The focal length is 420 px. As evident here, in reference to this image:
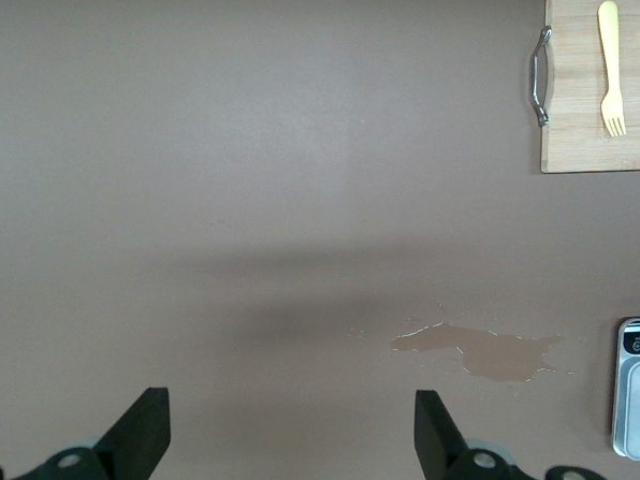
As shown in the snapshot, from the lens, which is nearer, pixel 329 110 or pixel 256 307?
pixel 329 110

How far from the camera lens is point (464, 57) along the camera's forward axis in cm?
51.4

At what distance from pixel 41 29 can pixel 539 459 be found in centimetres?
87.2

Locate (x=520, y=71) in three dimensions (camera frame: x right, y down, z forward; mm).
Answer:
(251, -211, 519)

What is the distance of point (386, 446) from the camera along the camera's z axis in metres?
0.59

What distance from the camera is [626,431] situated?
56.1 cm

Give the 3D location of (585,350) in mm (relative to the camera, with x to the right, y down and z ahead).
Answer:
(373, 155, 578)

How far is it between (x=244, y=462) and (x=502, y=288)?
0.43 meters

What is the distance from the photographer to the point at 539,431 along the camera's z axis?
0.59 metres

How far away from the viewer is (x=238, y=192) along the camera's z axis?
1.734ft

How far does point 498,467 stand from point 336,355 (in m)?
0.48

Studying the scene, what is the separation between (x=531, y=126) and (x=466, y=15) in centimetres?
15.9

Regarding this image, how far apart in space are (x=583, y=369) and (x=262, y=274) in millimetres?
470

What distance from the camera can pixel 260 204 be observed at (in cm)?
53.2

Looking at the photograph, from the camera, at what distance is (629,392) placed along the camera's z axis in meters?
0.55

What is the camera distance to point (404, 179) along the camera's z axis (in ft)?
1.75

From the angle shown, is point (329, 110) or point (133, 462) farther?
point (329, 110)

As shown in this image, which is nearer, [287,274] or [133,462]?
[133,462]

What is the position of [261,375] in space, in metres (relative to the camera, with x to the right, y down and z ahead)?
(-0.080, 0.184, 0.565)

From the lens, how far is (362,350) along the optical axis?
56.6 cm

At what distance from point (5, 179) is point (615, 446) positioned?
2.916ft
